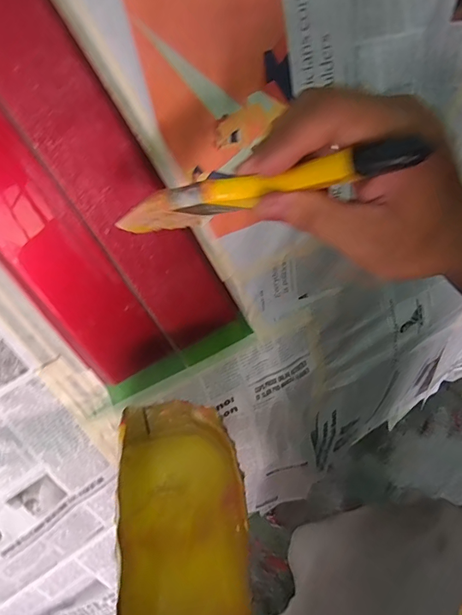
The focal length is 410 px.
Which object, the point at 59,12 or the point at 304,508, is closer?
the point at 59,12

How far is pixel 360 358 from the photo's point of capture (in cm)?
59.4

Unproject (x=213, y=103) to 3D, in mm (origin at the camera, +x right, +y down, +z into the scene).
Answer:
(-15, -175, 354)

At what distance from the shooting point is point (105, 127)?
31.7cm

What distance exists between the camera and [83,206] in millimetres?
332

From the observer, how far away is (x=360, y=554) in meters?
0.36

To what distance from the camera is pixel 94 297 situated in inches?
14.60

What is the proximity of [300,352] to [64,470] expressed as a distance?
29.9 cm

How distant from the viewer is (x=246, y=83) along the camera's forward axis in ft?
1.18

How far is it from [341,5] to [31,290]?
1.205 feet

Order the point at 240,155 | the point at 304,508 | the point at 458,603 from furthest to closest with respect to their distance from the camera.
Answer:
the point at 304,508, the point at 240,155, the point at 458,603

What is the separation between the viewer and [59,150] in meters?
0.31

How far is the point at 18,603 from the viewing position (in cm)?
46.4

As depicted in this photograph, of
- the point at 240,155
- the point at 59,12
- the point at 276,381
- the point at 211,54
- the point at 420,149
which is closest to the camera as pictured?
the point at 420,149

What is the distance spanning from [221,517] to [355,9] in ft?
1.57

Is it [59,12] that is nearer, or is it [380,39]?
[59,12]

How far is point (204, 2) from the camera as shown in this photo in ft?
1.03

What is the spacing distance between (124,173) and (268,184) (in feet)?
0.55

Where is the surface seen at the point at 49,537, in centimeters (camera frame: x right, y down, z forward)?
(-19.3, 24.5, 44.0)

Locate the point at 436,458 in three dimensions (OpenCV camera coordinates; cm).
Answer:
(69.0, 51.0, 139.1)

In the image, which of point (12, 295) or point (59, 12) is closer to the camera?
point (59, 12)

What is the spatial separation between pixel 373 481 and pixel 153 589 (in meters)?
1.20

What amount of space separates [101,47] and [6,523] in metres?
0.44
